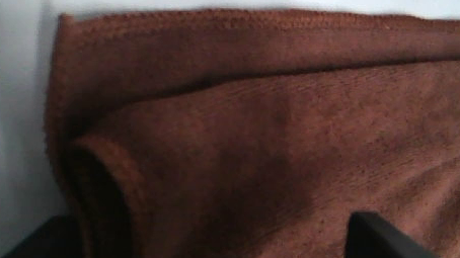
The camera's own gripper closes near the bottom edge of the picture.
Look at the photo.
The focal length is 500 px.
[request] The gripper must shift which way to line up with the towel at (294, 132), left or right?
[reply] Right.
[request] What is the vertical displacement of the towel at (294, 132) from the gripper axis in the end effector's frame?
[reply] Up by 1.3 cm.
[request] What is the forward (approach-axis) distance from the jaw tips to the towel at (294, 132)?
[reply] Around 4.3 cm.
